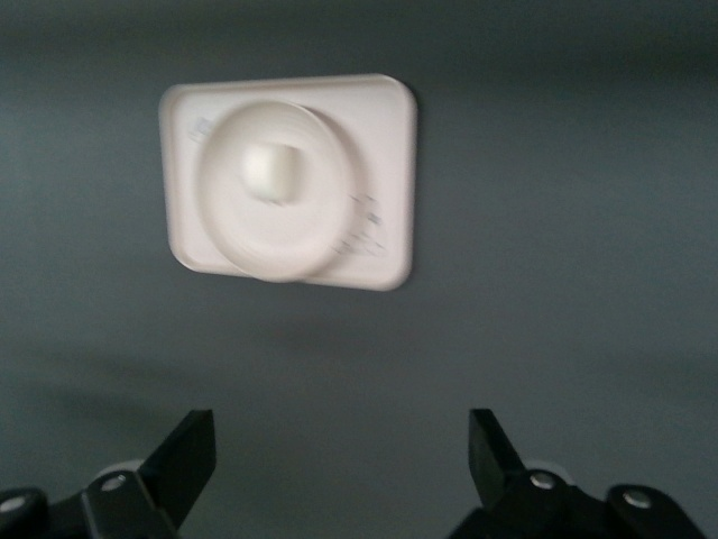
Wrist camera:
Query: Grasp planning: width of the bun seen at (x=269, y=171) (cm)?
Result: approx. 6.0cm
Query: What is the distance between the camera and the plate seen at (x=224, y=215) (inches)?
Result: approx. 20.5in
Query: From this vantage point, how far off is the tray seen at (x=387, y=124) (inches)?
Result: approx. 17.4in
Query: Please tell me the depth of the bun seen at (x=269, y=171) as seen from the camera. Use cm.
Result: approx. 47.5cm
